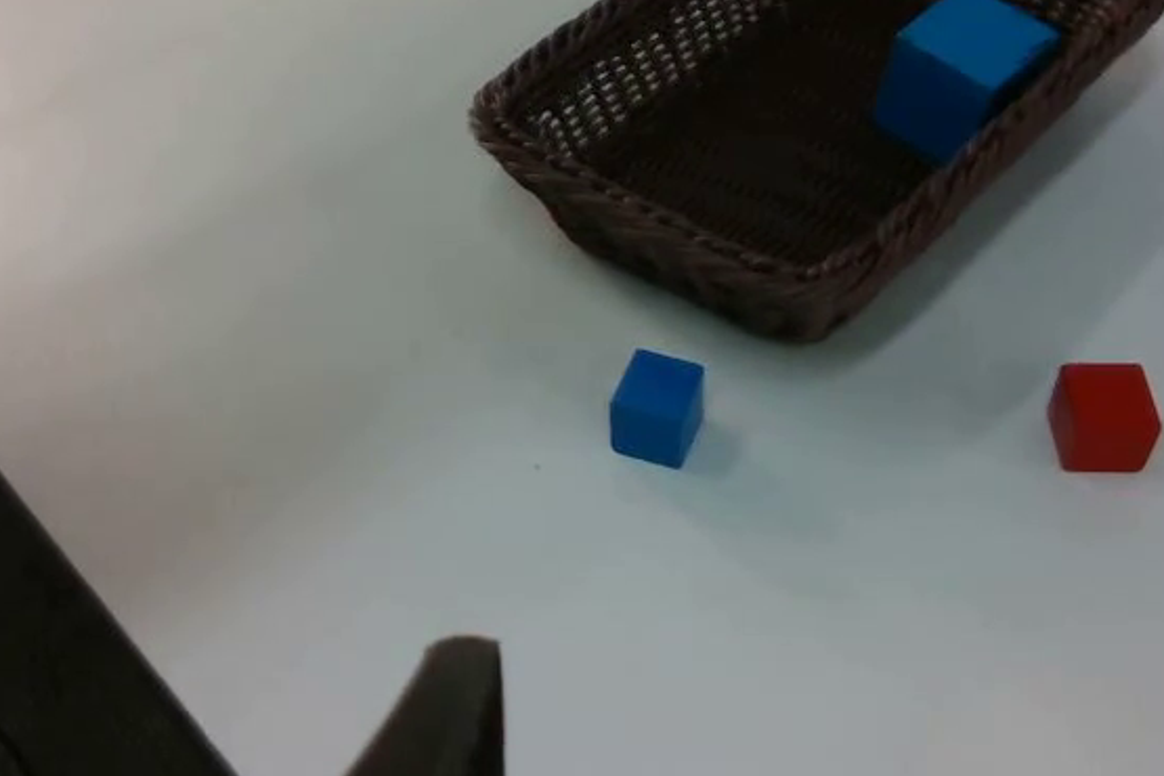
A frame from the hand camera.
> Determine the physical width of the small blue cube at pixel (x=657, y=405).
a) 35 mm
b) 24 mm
a
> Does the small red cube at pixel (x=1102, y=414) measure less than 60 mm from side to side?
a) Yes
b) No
a
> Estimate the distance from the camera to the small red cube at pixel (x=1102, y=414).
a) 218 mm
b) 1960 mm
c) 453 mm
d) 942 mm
c
